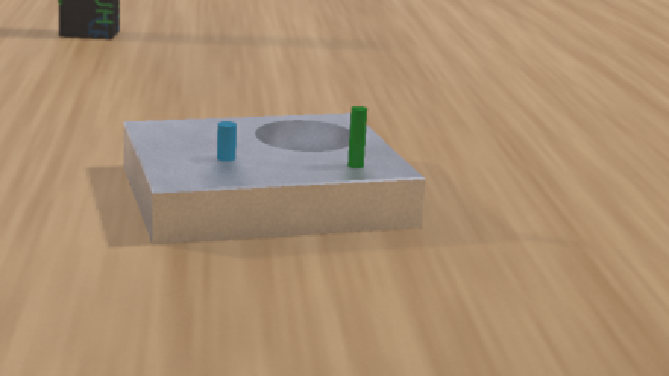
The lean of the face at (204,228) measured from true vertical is 0°.
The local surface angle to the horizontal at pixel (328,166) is 0°.
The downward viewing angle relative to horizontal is 21°.
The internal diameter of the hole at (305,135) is 0.030 metres.
